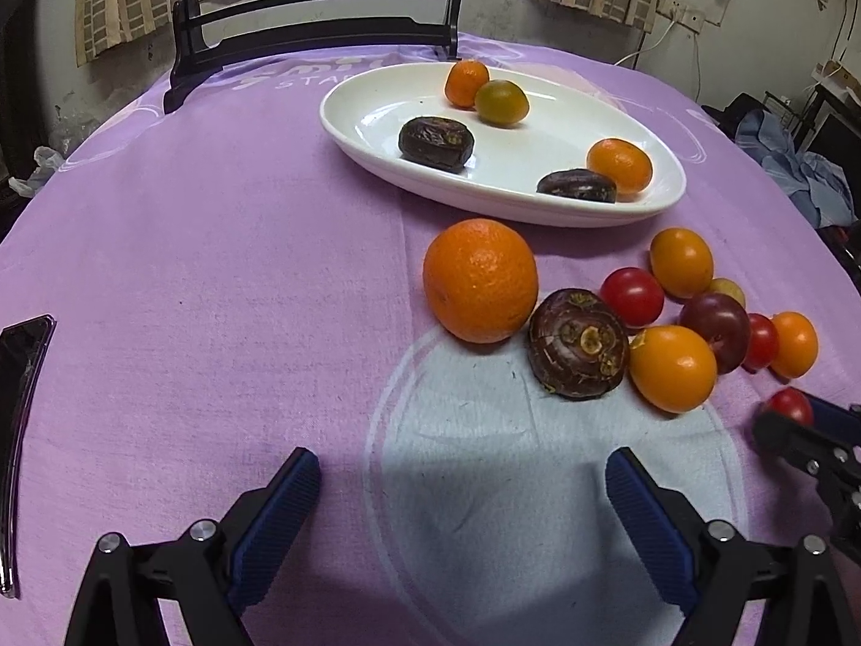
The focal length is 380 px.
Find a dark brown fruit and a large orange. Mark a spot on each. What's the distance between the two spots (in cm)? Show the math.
Dark brown fruit: pixel (577, 341), depth ~ 13.1 cm
Large orange: pixel (479, 267), depth ~ 12.0 cm
Difference in the image plane ~ 4.3 cm
Depth difference = 13.1 - 12.0 = 1.1 cm
Straight-line distance = sqrt(difference in the image plane**2 + depth difference**2) = sqrt(4.3**2 + 1.1**2) = 4.4 cm
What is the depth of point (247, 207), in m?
0.175
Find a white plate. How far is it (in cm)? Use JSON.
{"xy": [367, 109], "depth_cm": 23.5}
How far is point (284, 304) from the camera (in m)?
0.145
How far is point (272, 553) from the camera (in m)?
0.074
